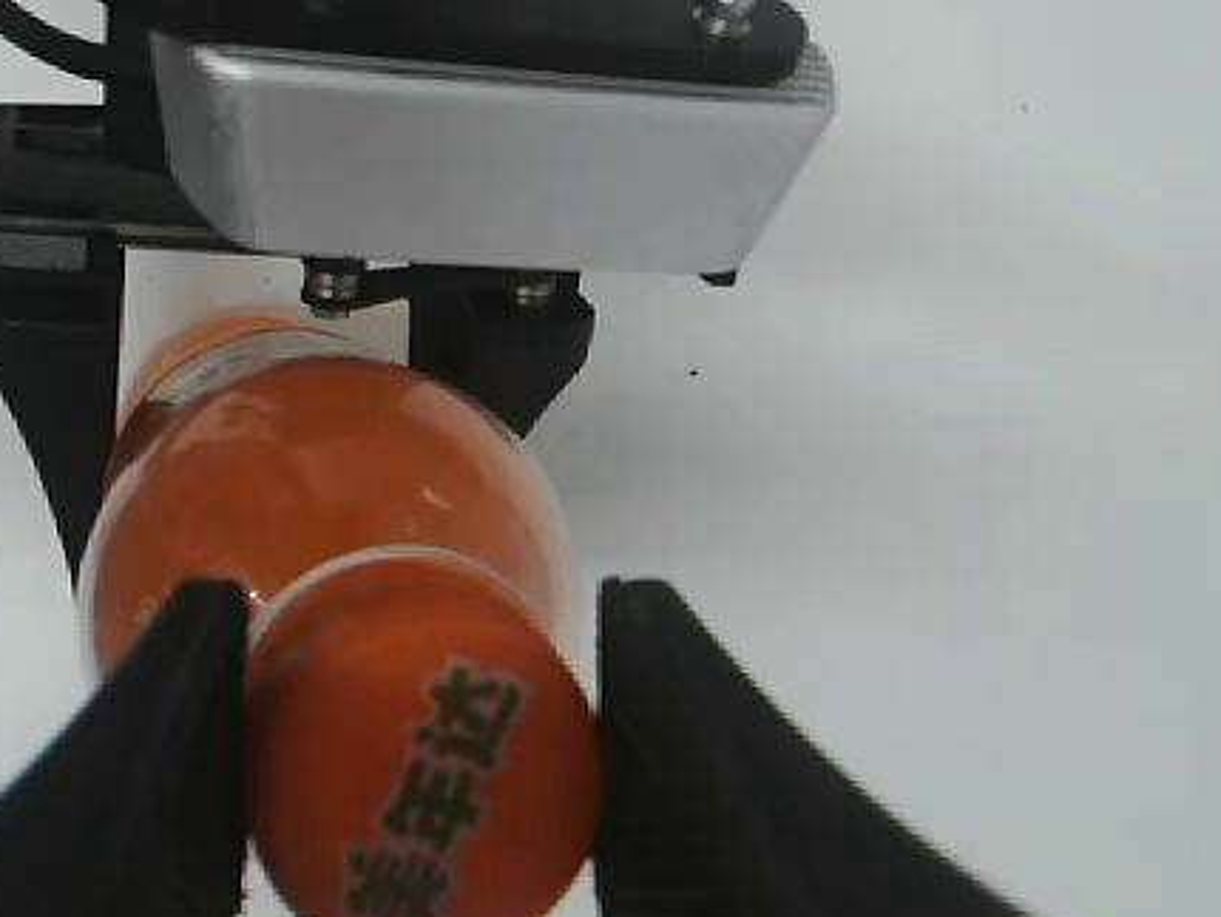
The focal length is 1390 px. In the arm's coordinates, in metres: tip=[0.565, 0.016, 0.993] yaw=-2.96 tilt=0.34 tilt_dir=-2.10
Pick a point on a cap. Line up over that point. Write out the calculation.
Cap: pixel (427, 782)
Spot straight below the gripper: (428, 696)
Offset right in the picture ≈ -0.003 m
Offset up in the picture ≈ -0.004 m
Picture right, in the arm's axes = (cos(yaw), sin(yaw)) = (cos(-2.96), sin(-2.96)) = (-0.984, -0.181)
Picture up, in the arm's axes = (-sin(yaw), cos(yaw)) = (0.181, -0.984)
Move = offset right · picture right + offset up · picture up = -0.003 · (-0.984, -0.181) + (-0.004) · (0.181, -0.984) = (0.002, 0.004) m
New position = tip + move = (0.565, 0.016) + (0.002, 0.004) = (0.567, 0.020) m
Length of the move = √(0.002² + 0.004²) = 0.004 m
Lined up before the move (within 0.02 m)? 0.004 < 0.02, so yes
